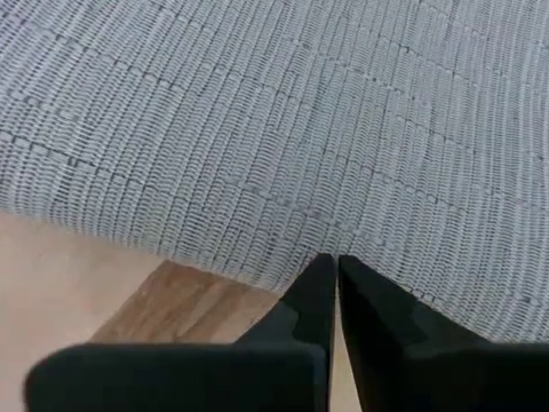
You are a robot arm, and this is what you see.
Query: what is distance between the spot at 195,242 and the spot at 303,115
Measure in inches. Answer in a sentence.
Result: From the spot at 195,242 to the spot at 303,115 it is 2.3 in.
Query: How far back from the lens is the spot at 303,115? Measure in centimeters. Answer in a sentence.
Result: The spot at 303,115 lies at roughly 13.4 cm from the camera.
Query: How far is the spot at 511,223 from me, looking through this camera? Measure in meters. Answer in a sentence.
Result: Seen from the camera, the spot at 511,223 lies at a depth of 0.135 m.
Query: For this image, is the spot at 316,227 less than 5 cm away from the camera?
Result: no
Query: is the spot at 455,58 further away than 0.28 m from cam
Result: no
